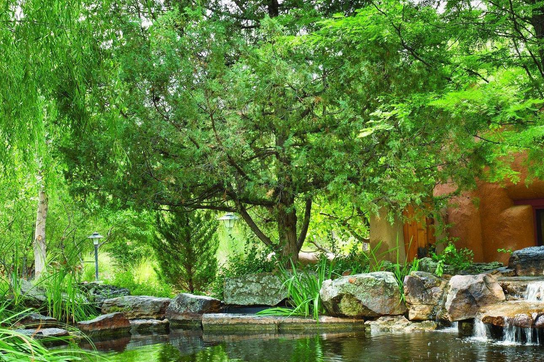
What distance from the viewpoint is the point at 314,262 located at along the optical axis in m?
15.1

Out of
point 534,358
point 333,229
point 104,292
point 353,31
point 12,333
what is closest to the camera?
point 12,333

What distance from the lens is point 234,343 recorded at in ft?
29.4

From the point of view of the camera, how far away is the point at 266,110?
36.0ft

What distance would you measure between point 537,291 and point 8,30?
7.50 m

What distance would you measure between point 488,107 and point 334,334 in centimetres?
412

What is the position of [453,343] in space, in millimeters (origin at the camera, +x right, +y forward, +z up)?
(2232, 7810, -2000)

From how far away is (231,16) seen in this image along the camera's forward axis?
13.2 m

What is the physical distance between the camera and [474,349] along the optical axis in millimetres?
7244

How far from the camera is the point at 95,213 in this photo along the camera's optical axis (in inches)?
494

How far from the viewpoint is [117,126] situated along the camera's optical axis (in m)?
7.35

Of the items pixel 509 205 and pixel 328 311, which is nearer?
pixel 328 311

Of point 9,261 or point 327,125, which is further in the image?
point 9,261

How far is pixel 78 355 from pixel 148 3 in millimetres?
4312

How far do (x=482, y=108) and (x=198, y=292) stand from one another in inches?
303

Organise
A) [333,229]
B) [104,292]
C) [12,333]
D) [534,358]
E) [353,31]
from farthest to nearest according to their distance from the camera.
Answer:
[333,229], [104,292], [353,31], [534,358], [12,333]

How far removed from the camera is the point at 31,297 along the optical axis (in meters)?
9.23

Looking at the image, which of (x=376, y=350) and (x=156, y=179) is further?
(x=156, y=179)

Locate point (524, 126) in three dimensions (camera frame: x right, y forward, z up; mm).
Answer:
(4290, 10747, 924)

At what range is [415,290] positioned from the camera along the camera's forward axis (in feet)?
33.3

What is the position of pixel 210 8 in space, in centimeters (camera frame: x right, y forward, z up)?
(-127, 1336, 358)

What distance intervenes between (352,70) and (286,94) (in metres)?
1.17

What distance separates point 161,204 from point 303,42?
3.94 m
